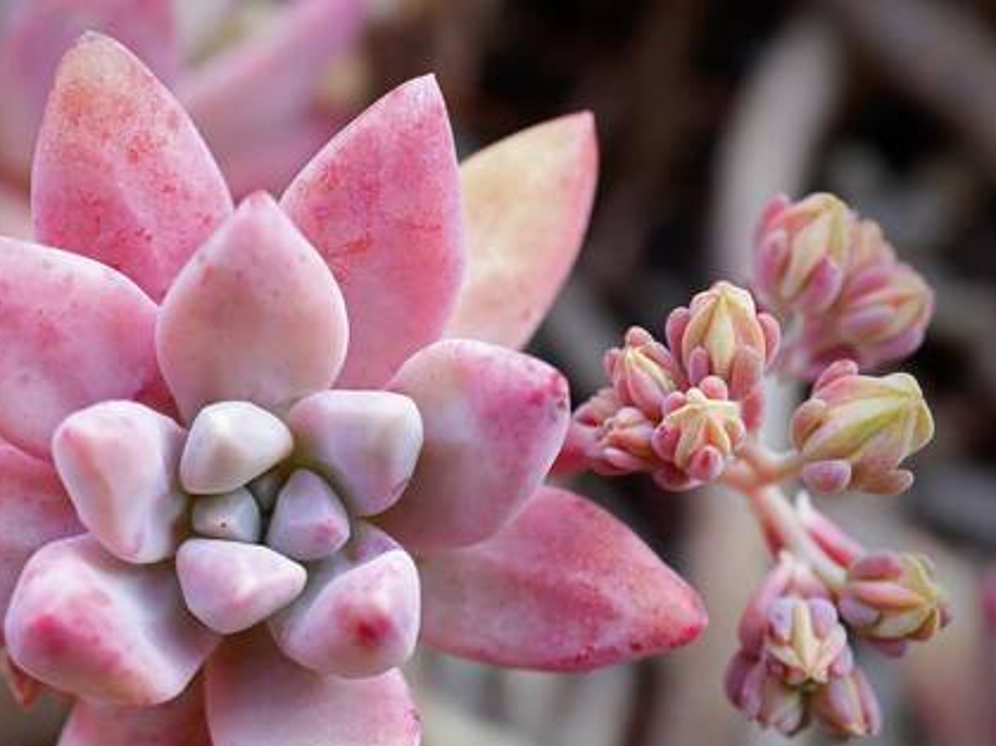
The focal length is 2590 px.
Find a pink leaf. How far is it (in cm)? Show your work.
Pixel: (388, 226)
Endpoints: (383, 383), (398, 86)
Span in the image = √((398 − 383)² + (383 − 86)²) = 297 px
Actual span ≈ 2.4 cm
Distance from the camera = focal length × actual span / span in the image = 2590 × 2.4 / 297 = 20.9 cm
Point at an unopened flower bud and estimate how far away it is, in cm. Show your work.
Pixel: (861, 431)
Endpoints: (802, 462), (923, 397)
Span in the image = √((923 − 802)² + (462 − 397)²) = 137 px
Actual span ≈ 1.1 cm
Distance from the camera = focal length × actual span / span in the image = 2590 × 1.1 / 137 = 20.8 cm
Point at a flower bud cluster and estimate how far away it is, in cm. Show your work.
Pixel: (681, 393)
Endpoints: (602, 473), (759, 312)
Span in the image = √((759 − 602)² + (473 − 312)²) = 225 px
Actual span ≈ 1.8 cm
Distance from the camera = focal length × actual span / span in the image = 2590 × 1.8 / 225 = 20.7 cm
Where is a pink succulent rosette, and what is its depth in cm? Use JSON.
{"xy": [229, 464], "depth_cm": 20.6}
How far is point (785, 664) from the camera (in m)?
0.206
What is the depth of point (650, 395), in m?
0.203
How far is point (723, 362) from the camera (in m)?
0.203
